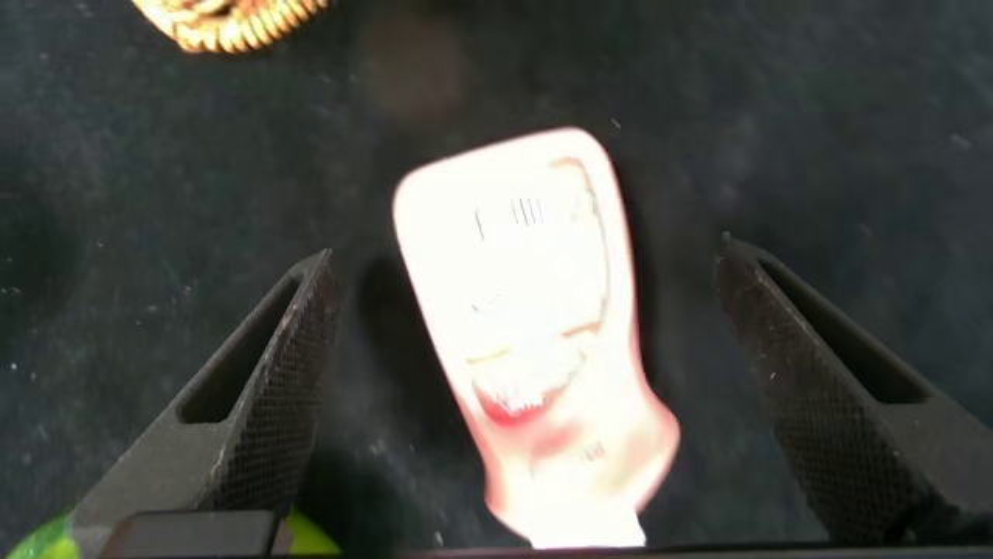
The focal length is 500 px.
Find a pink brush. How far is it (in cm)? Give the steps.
Location: (508, 211)
Edges: (447, 375), (637, 327)
Size in pixels = sqrt((637 - 447)^2 + (375 - 327)^2) = 196 px
Physical size ≈ 4.7 cm
Depth = focal length * physical size / size in pixels = 500 * 4.7 / 196 = 12.0 cm
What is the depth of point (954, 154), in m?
0.146
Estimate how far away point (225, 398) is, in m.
0.082
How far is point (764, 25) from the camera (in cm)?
14.2
